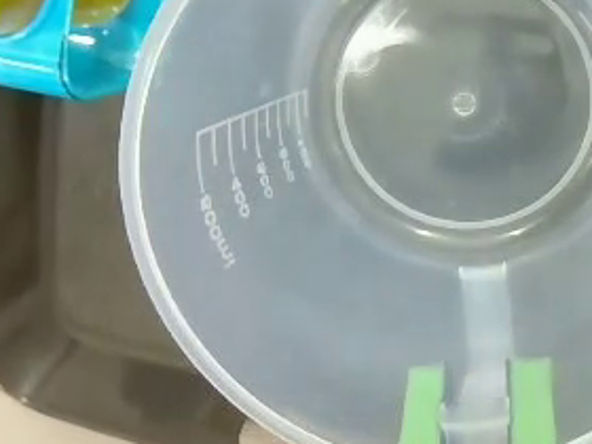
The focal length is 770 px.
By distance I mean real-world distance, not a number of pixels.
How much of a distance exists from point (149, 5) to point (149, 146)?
111mm

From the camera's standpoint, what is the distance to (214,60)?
0.13 meters

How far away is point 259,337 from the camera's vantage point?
0.13 meters

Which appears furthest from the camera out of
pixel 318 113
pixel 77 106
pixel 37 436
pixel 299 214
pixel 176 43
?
pixel 37 436

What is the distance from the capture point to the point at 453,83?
0.20 metres

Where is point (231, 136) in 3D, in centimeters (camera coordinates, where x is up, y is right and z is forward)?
(1.6, -1.2, 14.4)

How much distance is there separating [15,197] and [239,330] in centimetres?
15.2

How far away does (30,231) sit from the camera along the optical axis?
257mm

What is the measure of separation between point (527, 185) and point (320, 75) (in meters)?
0.06

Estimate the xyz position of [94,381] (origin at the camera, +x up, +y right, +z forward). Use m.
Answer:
(-0.056, -0.073, 0.264)

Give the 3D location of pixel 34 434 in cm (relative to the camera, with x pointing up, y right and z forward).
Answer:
(-8.7, -11.0, 29.9)

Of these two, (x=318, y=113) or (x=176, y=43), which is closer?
(x=176, y=43)

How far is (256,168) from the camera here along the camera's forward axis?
6.20 inches

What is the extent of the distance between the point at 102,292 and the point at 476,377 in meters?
0.16

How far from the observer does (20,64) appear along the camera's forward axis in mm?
182

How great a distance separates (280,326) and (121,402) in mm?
143

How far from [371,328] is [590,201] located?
0.230 ft

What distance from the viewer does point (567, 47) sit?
189 mm

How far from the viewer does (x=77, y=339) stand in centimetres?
27.2

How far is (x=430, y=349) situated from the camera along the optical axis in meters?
0.15

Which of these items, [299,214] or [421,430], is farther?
[299,214]

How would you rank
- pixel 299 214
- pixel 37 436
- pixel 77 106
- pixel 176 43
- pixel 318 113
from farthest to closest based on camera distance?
pixel 37 436, pixel 77 106, pixel 318 113, pixel 299 214, pixel 176 43
